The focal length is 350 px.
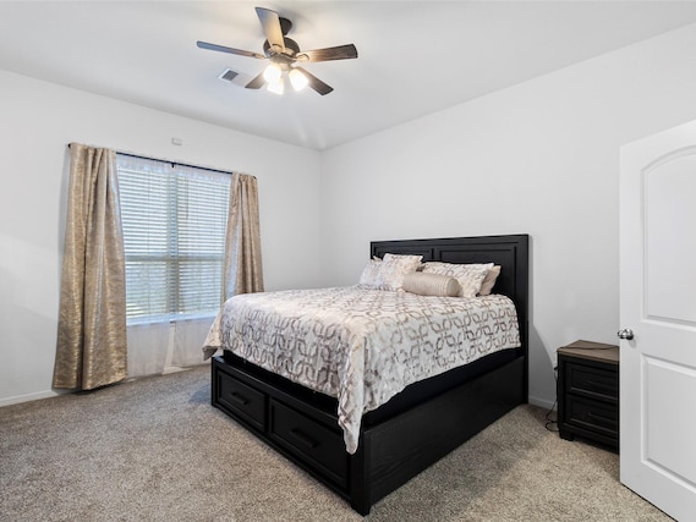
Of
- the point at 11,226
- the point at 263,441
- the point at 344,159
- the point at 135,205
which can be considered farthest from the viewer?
the point at 344,159

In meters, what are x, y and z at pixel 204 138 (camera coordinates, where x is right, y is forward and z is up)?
(-1.62, 4.11, 1.39)

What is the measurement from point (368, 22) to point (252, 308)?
6.76ft

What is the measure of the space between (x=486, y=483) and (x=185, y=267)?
3.51 m

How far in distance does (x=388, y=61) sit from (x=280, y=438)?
2.79 metres

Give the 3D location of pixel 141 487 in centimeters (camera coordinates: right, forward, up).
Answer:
(-109, 192, -119)

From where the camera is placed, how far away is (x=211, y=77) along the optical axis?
306 centimetres

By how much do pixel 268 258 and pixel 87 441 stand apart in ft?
8.68

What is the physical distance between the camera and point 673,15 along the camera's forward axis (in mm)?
2094

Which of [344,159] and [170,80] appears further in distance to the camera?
[344,159]

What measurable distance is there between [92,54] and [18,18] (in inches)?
16.5

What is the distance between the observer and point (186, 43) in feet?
8.42

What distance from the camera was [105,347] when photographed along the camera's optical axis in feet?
11.2

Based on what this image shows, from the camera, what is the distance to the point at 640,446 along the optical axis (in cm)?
171

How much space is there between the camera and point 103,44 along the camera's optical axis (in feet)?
8.58

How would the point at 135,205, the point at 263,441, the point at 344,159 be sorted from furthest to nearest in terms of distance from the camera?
the point at 344,159 → the point at 135,205 → the point at 263,441

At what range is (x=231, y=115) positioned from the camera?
3.87 m

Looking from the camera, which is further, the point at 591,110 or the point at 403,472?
the point at 591,110

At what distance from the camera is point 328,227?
16.7 ft

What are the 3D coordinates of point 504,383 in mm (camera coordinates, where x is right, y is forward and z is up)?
(1212, 2663, -943)

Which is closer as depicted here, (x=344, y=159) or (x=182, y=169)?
(x=182, y=169)

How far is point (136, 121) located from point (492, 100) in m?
3.49

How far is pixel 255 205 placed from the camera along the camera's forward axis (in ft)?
14.5
